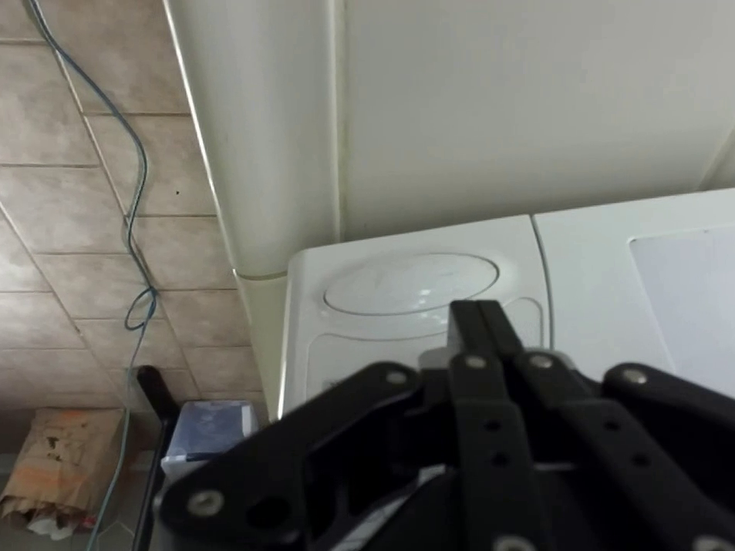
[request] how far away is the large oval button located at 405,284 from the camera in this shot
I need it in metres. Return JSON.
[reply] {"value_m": 0.206}
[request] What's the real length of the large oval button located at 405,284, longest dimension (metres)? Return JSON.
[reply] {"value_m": 0.064}
